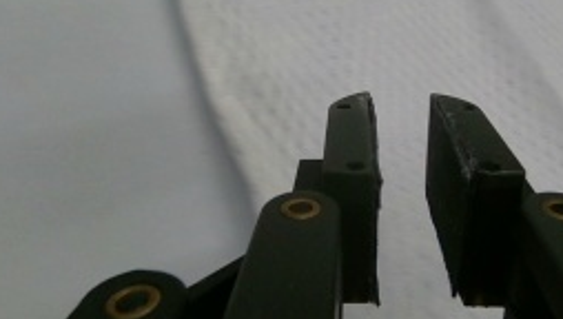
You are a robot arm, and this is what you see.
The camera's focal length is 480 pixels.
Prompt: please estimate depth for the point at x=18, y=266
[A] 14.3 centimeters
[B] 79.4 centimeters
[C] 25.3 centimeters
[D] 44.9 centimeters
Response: [A] 14.3 centimeters

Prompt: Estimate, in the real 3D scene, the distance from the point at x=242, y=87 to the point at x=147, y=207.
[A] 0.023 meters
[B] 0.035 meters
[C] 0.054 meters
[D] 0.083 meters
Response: [C] 0.054 meters

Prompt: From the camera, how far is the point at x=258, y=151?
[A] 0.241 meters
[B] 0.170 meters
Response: [B] 0.170 meters

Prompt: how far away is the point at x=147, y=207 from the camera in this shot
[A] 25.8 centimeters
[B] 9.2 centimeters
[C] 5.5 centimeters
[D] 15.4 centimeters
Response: [D] 15.4 centimeters

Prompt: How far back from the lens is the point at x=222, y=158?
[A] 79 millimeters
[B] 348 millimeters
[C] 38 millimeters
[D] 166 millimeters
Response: [D] 166 millimeters

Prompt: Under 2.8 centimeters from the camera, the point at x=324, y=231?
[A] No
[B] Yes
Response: [A] No

